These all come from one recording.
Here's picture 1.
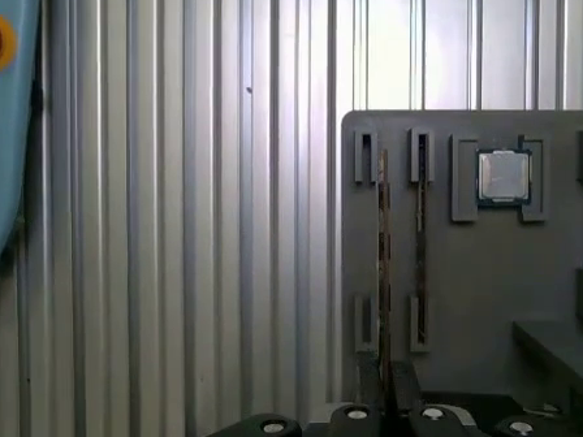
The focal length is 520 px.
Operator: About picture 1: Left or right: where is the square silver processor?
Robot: right
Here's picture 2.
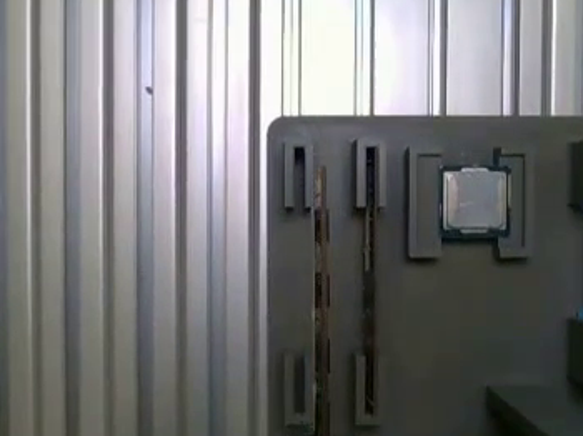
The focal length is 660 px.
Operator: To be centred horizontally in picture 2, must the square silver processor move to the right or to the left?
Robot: left
